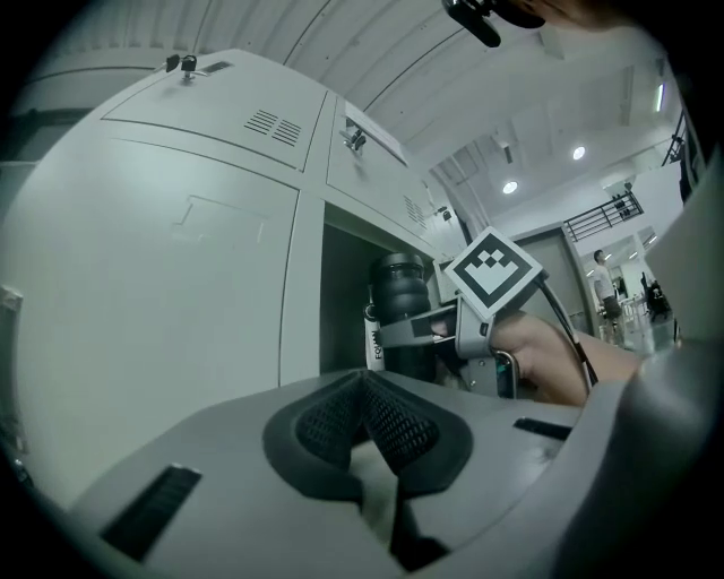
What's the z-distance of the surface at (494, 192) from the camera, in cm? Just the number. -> 360.0
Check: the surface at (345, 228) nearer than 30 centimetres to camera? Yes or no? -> yes
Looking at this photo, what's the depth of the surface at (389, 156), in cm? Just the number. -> 36.7
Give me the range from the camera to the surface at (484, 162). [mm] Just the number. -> 3182
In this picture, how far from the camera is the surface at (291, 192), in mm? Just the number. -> 148
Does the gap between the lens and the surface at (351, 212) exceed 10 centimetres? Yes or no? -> yes
